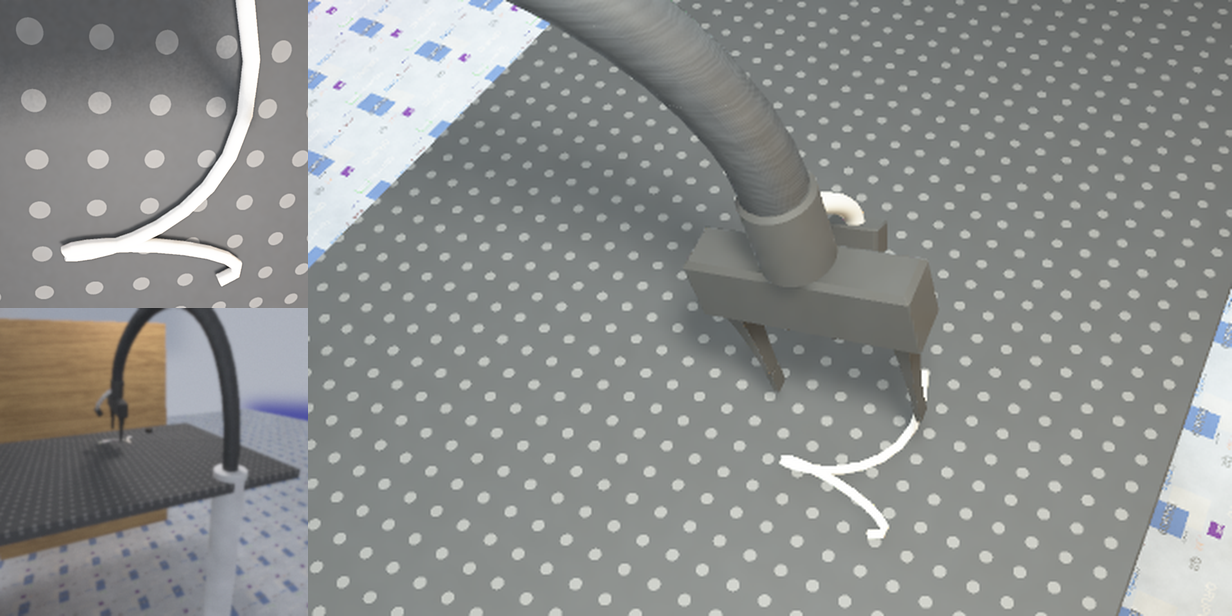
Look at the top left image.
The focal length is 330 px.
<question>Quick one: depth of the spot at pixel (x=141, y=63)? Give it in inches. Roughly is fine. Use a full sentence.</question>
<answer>In this image, the depth of the spot at pixel (x=141, y=63) is roughly 5 inches.</answer>
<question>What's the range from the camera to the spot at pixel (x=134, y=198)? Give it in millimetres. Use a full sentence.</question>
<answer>The spot at pixel (x=134, y=198) is at a depth of 150 millimetres.</answer>
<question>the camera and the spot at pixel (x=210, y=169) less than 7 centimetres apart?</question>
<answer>nope</answer>
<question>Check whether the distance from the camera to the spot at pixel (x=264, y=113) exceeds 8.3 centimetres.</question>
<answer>yep</answer>
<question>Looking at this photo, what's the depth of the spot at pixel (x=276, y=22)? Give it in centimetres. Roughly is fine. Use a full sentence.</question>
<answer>The z-distance from the camera to the spot at pixel (x=276, y=22) is 13 centimetres.</answer>
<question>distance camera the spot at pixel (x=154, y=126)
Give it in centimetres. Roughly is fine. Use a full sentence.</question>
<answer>Looking through the camera, the spot at pixel (x=154, y=126) is about 14 centimetres away.</answer>
